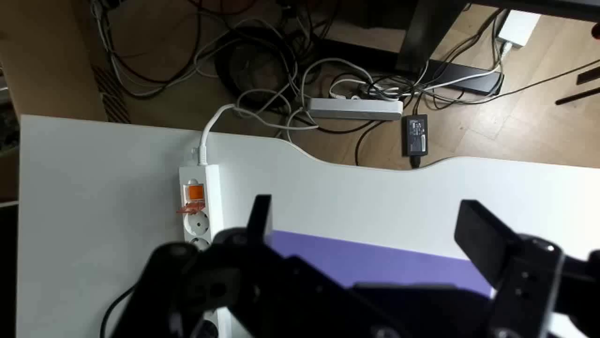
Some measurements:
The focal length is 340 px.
Along the viewing direction, how far away is the surface at column 382, row 194 in feet? Leave out the unit.
1.6
What's the distance to the surface at column 415, row 61 from the camera position in feet? Leave out the unit.
3.4
between the surface at column 35, row 322 and the surface at column 341, row 158 which is further from camera
surface at column 341, row 158
How far is the surface at column 373, row 70 from the surface at column 341, row 158 in feet? Leave out the unit.
1.2
Tell me if the surface at column 373, row 70 is beyond 8ft from the camera. True or false?
false
The surface at column 415, row 61 from the surface at column 382, row 194, distance in feet? Leave out the unit.
2.3
